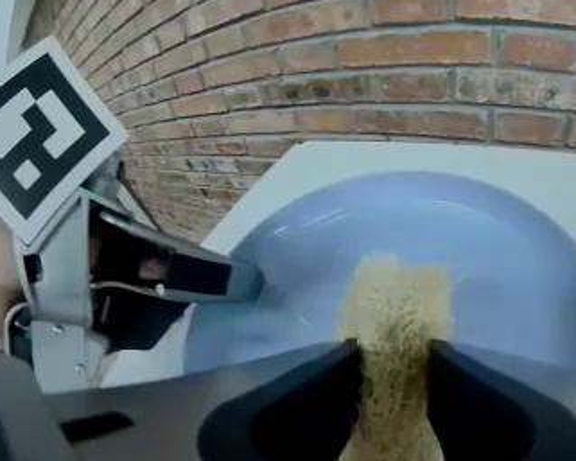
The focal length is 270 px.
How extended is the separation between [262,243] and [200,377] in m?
0.154

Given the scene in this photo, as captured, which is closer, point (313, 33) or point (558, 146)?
point (558, 146)

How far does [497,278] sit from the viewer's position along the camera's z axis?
0.469ft

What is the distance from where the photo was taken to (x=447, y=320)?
9.9 cm

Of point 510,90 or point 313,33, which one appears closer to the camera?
point 510,90

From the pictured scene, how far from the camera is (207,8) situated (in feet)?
1.548

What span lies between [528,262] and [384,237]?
11.2 centimetres

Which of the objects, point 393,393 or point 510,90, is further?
point 510,90

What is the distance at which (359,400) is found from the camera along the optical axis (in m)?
0.106

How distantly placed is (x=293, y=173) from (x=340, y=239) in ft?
0.501

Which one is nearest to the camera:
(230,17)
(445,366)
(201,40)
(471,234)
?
(445,366)

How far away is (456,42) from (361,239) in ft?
1.030

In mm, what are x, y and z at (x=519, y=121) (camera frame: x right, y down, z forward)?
(329, -166, 280)

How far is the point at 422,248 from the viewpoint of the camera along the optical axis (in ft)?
0.621

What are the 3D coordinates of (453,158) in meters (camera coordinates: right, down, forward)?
(0.182, -0.083, 0.260)

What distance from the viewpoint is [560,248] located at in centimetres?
11.3

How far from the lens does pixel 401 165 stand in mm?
283

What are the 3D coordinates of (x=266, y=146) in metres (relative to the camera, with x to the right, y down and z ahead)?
(-0.057, -0.197, 0.649)

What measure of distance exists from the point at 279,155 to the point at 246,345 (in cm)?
52.1

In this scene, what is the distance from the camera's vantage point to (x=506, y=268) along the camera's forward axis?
142mm

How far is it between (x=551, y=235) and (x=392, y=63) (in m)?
0.350

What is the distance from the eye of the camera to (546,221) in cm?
12.6

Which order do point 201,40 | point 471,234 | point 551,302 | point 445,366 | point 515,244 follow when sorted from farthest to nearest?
point 201,40 > point 471,234 > point 515,244 > point 551,302 > point 445,366
